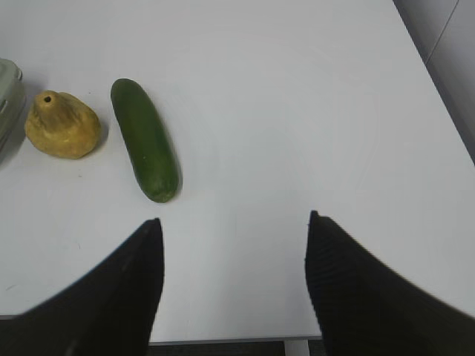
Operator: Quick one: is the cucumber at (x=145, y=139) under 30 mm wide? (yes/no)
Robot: no
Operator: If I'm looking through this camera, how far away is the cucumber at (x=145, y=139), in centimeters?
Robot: 36.8 cm
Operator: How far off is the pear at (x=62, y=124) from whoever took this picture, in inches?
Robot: 14.0 in
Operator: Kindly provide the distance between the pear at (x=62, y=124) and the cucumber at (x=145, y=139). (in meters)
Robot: 0.078 m
